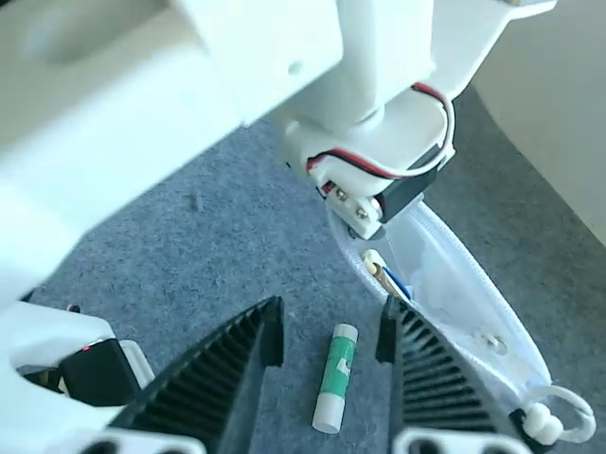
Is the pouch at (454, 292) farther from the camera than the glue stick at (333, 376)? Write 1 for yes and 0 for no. 0
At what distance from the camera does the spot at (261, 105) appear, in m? I'd estimate 0.092 meters.
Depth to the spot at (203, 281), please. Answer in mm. 370 millimeters or so.
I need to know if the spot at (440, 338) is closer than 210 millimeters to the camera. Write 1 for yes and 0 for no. 1
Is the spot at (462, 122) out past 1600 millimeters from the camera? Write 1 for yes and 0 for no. 0
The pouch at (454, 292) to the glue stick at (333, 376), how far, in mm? Looks like 163 millimeters.
